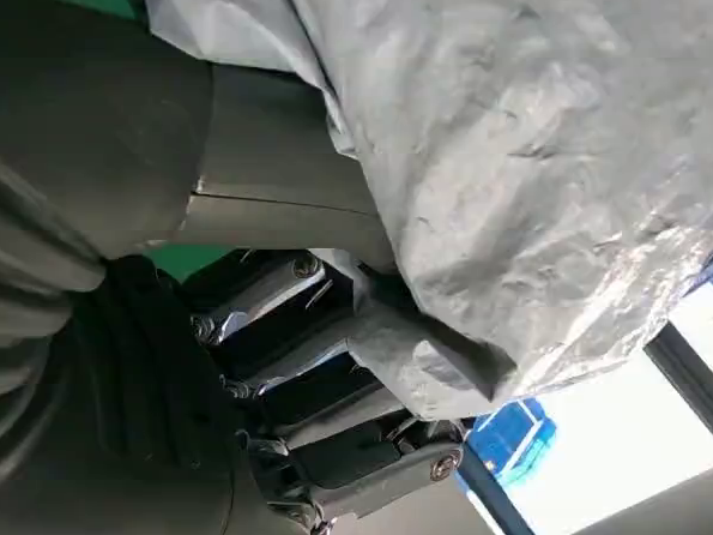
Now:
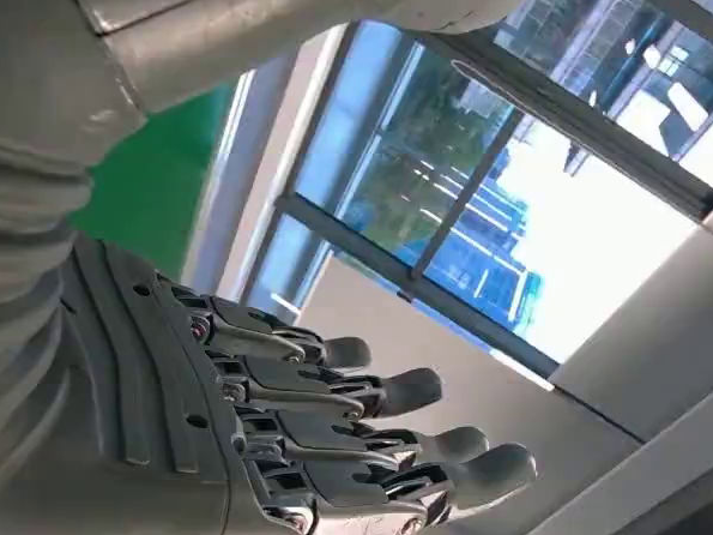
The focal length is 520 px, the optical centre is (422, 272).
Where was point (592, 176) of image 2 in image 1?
[633, 366]
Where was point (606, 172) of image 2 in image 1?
[649, 367]
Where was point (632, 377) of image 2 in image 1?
out of view
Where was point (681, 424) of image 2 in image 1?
out of view
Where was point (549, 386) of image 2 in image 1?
out of view
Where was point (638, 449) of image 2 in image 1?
out of view
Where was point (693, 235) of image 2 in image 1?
out of view
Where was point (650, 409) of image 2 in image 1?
out of view
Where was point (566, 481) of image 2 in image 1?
out of view
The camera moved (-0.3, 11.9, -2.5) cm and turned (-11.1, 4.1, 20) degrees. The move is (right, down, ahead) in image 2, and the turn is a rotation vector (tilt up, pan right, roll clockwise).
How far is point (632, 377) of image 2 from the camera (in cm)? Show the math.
In image 1: out of view, so can't triangulate
Depth ~ 322.0 cm
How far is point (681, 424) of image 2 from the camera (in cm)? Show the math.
In image 1: out of view, so can't triangulate
Depth ~ 314.3 cm
